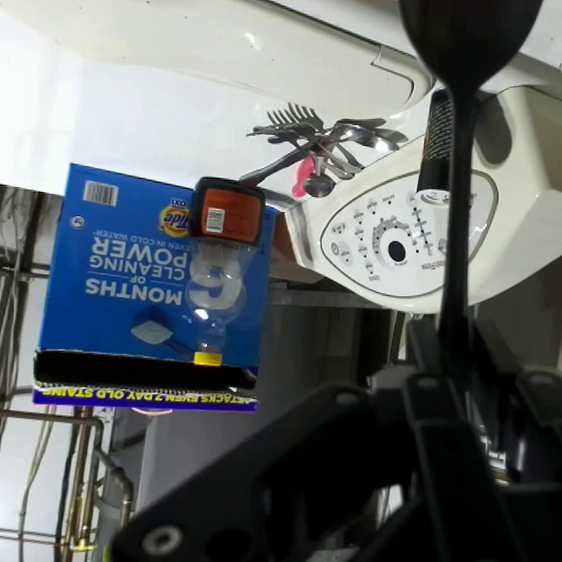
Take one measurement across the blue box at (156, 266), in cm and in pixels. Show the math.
Physical size: about 31.1 cm
Edges: (143, 407), (164, 184)
Size in pixels = sqrt((164 - 143)^2 + (407 - 184)^2) = 224 px
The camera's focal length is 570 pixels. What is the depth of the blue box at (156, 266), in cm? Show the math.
Distance from the camera = focal length * physical size / size in pixels = 570 * 31.1 / 224 = 79.1 cm
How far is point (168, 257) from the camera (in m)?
0.803
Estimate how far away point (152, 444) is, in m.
1.290
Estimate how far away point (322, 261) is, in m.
0.834
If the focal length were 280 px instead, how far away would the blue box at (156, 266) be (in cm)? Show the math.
Distance from the camera = focal length * physical size / size in pixels = 280 * 31.1 / 224 = 38.9 cm
